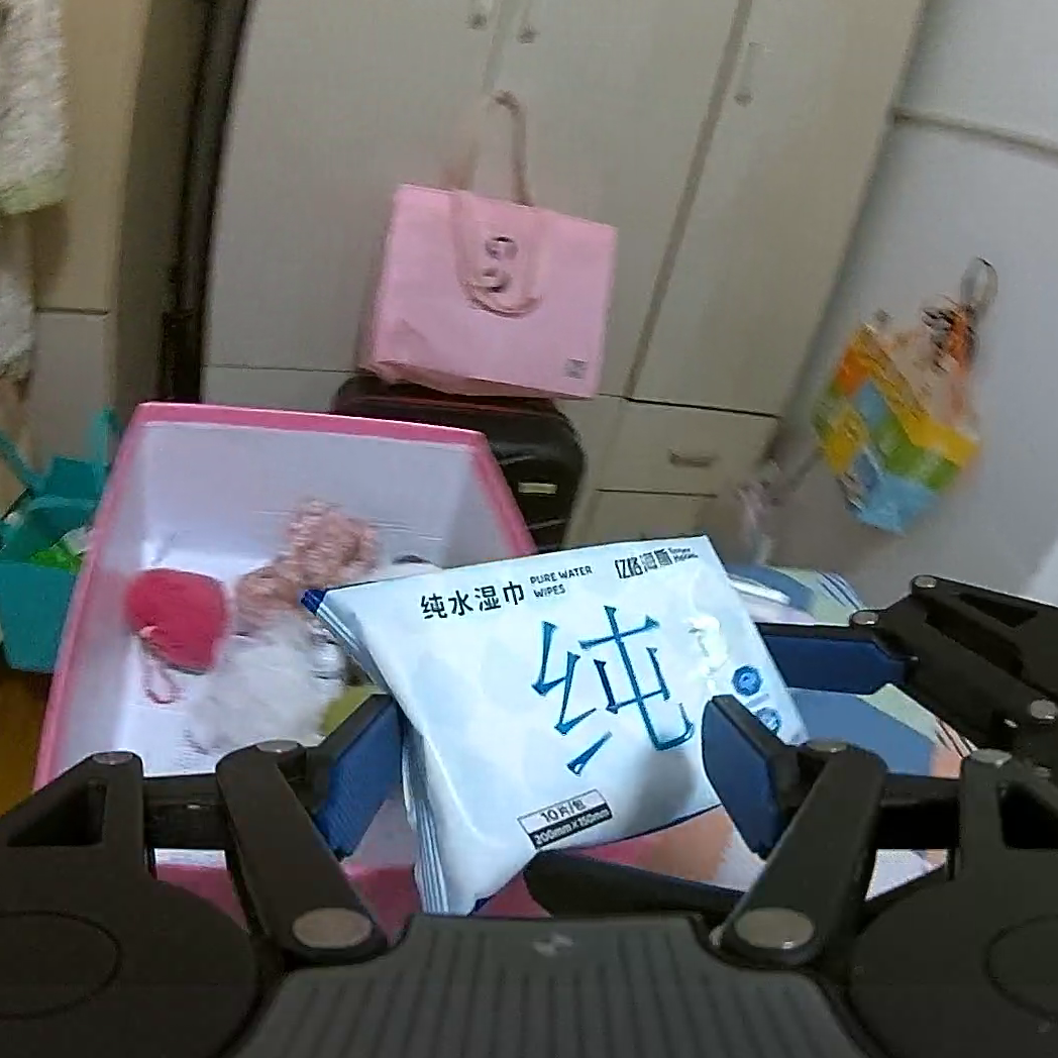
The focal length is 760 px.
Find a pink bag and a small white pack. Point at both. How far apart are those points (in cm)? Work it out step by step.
Pink bag: pixel (491, 291), depth ≈ 97.9 cm
Small white pack: pixel (552, 688), depth ≈ 16.5 cm
Difference across the image ≈ 37.2 cm
Depth difference = 97.9 − 16.5 = 81.4 cm
Straight-line distance = √(difference across the image² + depth difference²) = √(37.2² + 81.4²) = 89.5 cm
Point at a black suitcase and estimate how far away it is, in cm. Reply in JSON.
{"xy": [536, 446], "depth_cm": 102.9}
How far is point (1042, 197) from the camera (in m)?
0.832
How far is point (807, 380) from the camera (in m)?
1.361
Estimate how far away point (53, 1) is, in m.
0.627
